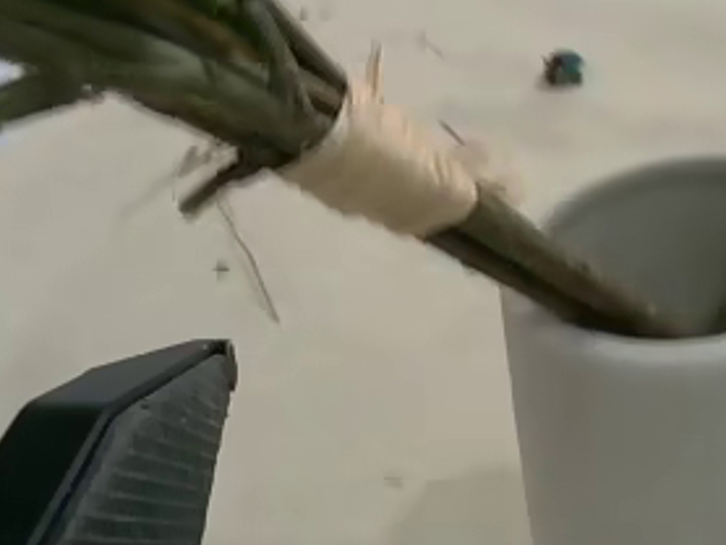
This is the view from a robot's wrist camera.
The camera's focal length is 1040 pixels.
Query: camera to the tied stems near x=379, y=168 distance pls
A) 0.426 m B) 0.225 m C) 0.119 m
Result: C)
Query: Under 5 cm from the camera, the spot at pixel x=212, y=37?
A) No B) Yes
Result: A)
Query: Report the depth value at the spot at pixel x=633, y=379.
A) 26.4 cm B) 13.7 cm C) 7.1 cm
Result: B)
